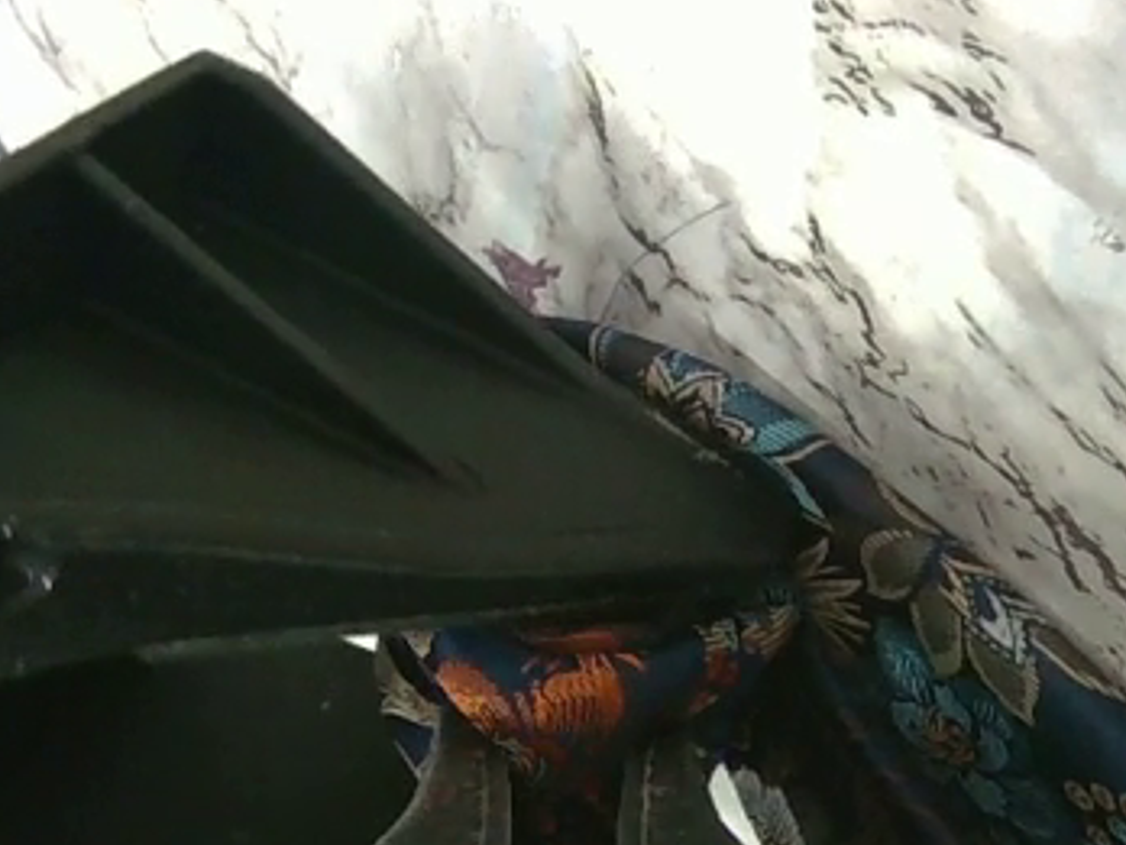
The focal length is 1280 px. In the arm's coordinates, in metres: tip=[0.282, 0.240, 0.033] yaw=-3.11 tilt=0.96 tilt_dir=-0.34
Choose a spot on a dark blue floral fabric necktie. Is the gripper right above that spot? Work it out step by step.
Dark blue floral fabric necktie: at (972, 804)
Going straight down, the gripper lands at: (762, 657)
Error right in the image ≈ 0.039 m
Error up in the image ≈ 0.007 m, ignoring height (the point only appears below the landing spot because of the viewpoint)
Image right, in the arm's axes = (cos(yaw), sin(yaw)) = (cos(-3.11), sin(-3.11)) = (-1.000, -0.032)
Image up, in the arm's axes = (-sin(yaw), cos(yaw)) = (0.032, -1.000)
Move = error right × image right + error up × image up = 0.039 × (-1.000, -0.032) + 0.007 × (0.032, -1.000) = (-0.039, -0.008) m
Goal = tip + move = (0.282, 0.240) + (-0.039, -0.008) = (0.243, 0.232) m
Length of the move = √((-0.039)² + (-0.008)²) = 0.040 m
Lined up (within 0.02 m)? 0.040 ≥ 0.02, so no
